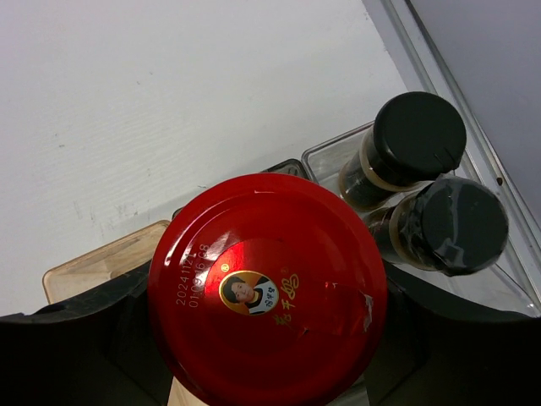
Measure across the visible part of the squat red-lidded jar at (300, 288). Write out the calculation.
Actual size ≈ 6.4 cm
Opposite edges: (148, 290), (385, 288)
Size in pixels = sqrt((385 - 148)^2 + (290 - 288)^2) = 237 px
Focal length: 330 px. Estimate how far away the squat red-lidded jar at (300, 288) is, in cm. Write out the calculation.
Depth = focal length * actual size / size in pixels = 330 * 6.4 / 237 = 8.9 cm
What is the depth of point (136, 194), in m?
0.255
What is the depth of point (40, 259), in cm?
24.9
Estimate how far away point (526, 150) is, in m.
0.260
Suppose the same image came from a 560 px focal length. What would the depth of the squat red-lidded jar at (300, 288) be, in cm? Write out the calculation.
Depth = focal length * actual size / size in pixels = 560 * 6.4 / 237 = 15.1 cm
